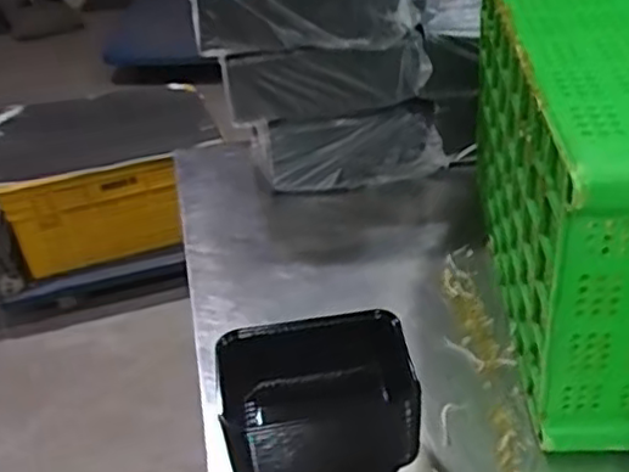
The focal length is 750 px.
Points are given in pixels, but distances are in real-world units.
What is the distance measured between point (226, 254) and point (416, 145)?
0.371 meters

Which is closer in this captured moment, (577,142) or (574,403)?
(577,142)

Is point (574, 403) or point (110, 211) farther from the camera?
point (110, 211)

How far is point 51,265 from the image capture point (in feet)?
6.868

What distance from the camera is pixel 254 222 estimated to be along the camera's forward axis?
3.933 ft

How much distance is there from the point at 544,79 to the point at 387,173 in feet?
1.758

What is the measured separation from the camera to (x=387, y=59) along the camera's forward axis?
1.131 m

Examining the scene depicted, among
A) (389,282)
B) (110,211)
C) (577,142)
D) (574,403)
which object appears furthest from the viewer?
(110,211)

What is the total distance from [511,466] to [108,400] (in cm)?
138.9

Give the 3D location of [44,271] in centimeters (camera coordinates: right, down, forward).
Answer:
(-72.7, 9.6, 209.3)

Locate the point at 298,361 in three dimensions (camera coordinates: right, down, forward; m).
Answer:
(-0.015, 0.128, 0.768)

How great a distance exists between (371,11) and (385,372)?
0.535 metres

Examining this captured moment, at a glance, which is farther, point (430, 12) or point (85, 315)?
point (85, 315)

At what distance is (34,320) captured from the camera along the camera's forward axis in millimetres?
2121

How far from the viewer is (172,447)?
5.790 ft

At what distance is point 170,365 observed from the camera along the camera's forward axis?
2011mm

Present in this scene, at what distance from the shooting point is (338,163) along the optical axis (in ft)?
3.954

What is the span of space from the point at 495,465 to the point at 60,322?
162.4 centimetres

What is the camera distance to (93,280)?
2132mm

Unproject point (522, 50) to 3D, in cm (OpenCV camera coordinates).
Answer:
(21.7, -19.4, 77.0)

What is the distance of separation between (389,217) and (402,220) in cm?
2.2

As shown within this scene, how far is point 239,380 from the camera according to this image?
0.765m

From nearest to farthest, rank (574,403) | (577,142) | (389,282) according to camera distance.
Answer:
1. (577,142)
2. (574,403)
3. (389,282)
